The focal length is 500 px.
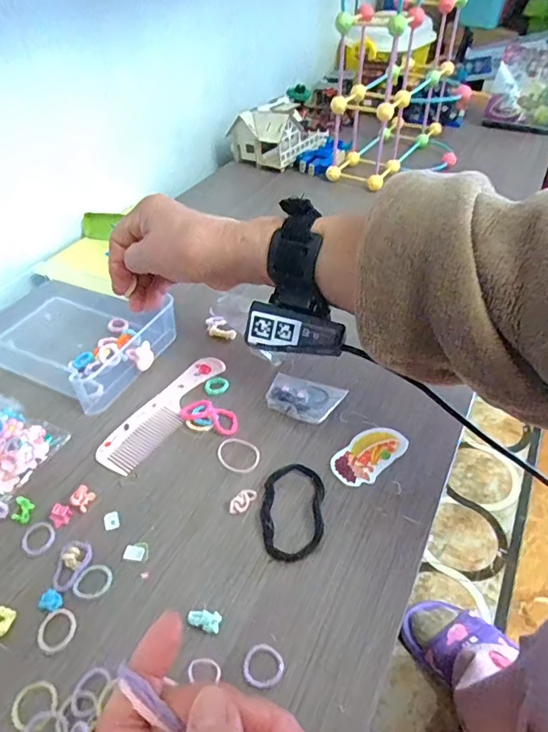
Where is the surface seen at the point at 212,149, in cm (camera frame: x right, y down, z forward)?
(-10.4, -36.4, 83.9)

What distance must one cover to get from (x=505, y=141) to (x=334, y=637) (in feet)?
3.186

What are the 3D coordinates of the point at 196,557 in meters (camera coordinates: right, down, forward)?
(-0.050, 0.123, 0.322)

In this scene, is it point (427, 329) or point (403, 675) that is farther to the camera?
point (403, 675)

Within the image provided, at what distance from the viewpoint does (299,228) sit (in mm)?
333

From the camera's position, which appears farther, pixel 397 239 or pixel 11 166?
pixel 11 166

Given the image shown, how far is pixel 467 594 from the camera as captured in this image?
2.441 feet

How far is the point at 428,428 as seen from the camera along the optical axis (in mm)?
400

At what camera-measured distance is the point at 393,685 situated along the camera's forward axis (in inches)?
25.91

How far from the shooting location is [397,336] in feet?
0.957

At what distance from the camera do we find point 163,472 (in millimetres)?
369

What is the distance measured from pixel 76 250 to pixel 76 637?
486mm

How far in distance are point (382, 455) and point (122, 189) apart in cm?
49.6

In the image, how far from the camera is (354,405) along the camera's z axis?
41.4 cm

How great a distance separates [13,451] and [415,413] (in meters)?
0.309

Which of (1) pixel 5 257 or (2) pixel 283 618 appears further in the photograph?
(1) pixel 5 257

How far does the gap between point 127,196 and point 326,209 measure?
0.969 feet

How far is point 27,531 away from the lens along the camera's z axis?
1.089 feet

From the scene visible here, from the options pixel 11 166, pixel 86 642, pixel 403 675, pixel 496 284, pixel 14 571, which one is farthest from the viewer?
pixel 403 675

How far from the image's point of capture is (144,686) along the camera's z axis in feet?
0.659

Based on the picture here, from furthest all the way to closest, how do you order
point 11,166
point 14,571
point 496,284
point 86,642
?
point 11,166 → point 14,571 → point 86,642 → point 496,284

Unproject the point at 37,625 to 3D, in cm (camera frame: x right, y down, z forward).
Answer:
(-13.7, 15.0, 28.9)

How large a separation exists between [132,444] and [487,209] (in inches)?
11.49
